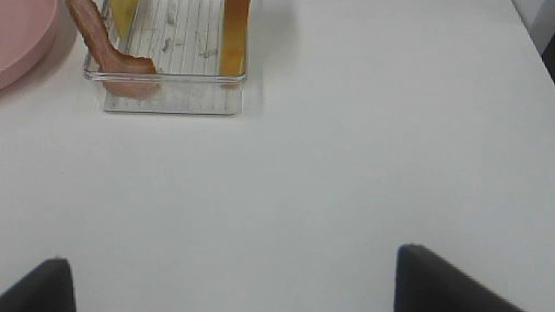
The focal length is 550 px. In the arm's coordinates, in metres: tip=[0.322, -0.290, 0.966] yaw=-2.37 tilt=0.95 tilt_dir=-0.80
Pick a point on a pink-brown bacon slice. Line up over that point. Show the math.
Pink-brown bacon slice: at (112, 60)
Where the gripper would land: below the image
Offset right in the image ≈ -0.089 m
Offset up in the image ≈ 0.270 m
Image right, in the arm's axes = (cos(yaw), sin(yaw)) = (cos(-2.37), sin(-2.37)) = (-0.717, -0.697)
Image up, in the arm's axes = (-sin(yaw), cos(yaw)) = (0.697, -0.717)
Move = offset right × image right + offset up × image up = -0.089 × (-0.717, -0.697) + 0.270 × (0.697, -0.717) = (0.252, -0.132) m
Goal = tip + move = (0.322, -0.290) + (0.252, -0.132) = (0.574, -0.422) m
Length of the move = √(0.252² + (-0.132)²) = 0.284 m
Lined up to begin with (within 0.02 m)? 0.284 ≥ 0.02, so no
